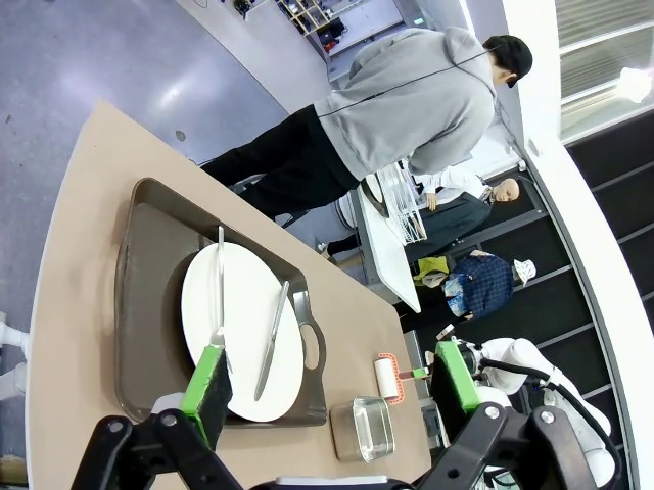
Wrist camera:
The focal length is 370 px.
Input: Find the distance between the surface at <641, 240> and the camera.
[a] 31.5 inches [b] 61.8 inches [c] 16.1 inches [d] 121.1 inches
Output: [d] 121.1 inches
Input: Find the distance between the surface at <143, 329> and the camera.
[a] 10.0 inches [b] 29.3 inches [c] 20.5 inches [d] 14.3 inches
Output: [d] 14.3 inches
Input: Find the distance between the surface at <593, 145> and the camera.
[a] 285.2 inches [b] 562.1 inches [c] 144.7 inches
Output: [c] 144.7 inches
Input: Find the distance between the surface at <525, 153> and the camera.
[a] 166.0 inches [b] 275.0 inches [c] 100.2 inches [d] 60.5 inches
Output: [a] 166.0 inches
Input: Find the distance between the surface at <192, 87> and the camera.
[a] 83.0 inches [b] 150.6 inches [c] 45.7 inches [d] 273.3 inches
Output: [a] 83.0 inches
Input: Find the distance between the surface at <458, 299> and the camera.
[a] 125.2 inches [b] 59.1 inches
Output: [a] 125.2 inches
